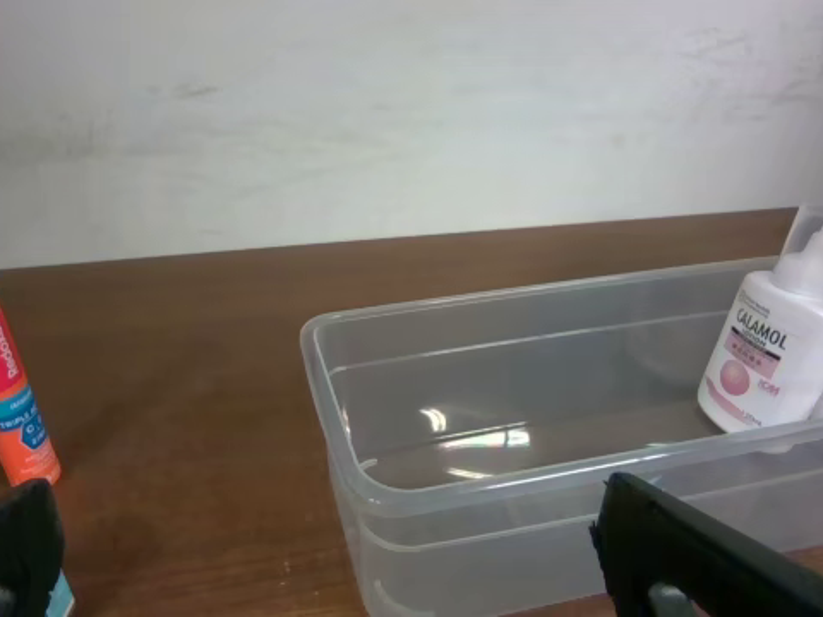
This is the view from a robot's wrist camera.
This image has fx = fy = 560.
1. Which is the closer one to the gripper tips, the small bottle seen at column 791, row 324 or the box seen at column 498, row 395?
box
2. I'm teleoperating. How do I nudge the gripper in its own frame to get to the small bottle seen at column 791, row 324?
25.1 cm right; 6.9 cm down; 19.9 cm forward
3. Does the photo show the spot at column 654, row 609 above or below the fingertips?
below
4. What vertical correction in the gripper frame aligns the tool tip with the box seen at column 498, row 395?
12.7 cm down
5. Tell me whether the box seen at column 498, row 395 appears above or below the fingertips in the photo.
above
